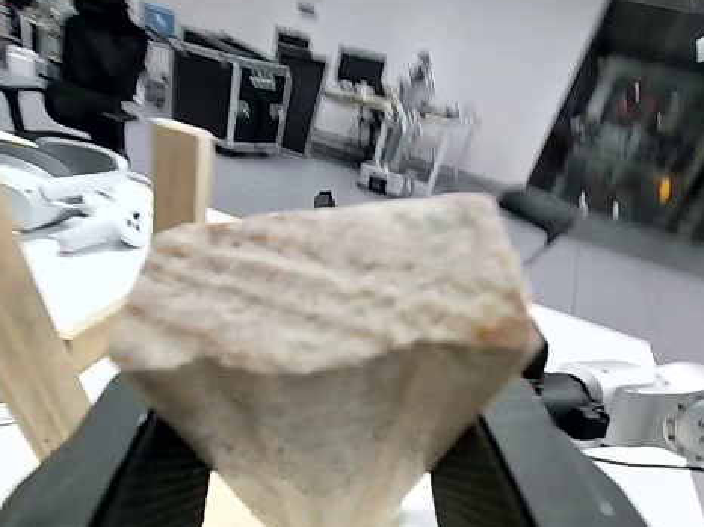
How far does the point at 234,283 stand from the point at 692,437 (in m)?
0.371

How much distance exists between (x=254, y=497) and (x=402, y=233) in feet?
0.196

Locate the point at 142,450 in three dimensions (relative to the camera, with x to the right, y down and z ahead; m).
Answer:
(-0.028, 0.025, 0.057)

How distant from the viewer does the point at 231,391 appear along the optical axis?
5.4 centimetres

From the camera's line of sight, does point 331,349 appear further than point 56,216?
No

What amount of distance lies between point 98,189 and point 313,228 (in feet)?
2.460

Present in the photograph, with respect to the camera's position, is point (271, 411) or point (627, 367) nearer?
point (271, 411)

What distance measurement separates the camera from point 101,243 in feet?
2.108

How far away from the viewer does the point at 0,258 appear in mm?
153

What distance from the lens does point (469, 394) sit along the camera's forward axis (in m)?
0.059

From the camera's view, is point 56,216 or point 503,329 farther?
point 56,216

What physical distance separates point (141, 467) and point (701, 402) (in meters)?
0.371

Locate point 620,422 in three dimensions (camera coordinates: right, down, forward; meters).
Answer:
(0.180, 0.107, 0.314)

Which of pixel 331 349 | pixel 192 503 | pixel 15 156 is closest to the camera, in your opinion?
pixel 331 349

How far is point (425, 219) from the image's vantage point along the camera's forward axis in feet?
0.199

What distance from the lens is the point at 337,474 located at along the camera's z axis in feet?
0.227

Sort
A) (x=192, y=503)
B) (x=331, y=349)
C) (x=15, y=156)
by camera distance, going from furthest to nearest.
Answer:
(x=15, y=156)
(x=192, y=503)
(x=331, y=349)

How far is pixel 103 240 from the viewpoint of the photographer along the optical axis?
630 millimetres

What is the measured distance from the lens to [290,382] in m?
0.051

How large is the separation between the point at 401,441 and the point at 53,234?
0.717m

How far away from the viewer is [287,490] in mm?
74

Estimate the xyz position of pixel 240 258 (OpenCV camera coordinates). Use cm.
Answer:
(-1.5, -0.1, 5.9)
